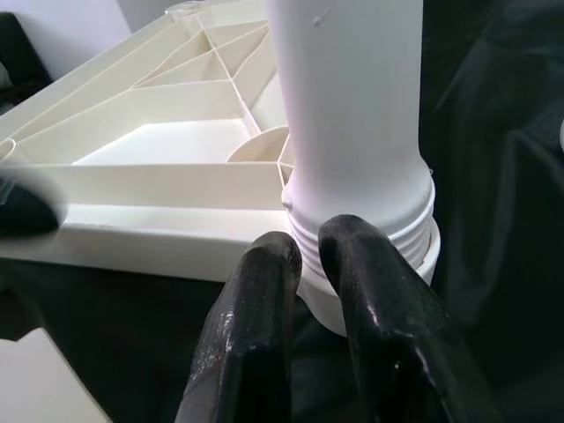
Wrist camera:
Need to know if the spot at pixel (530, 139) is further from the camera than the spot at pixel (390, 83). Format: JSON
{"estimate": true}
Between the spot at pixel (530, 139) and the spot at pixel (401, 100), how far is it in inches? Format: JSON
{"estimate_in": 7.2}
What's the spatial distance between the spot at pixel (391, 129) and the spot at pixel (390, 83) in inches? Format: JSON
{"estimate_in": 0.5}
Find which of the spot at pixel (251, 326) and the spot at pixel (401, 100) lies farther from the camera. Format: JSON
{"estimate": "spot at pixel (401, 100)"}
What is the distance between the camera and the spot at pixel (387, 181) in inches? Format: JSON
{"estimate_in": 4.0}
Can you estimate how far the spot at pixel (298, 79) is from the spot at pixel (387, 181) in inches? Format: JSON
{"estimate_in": 1.5}
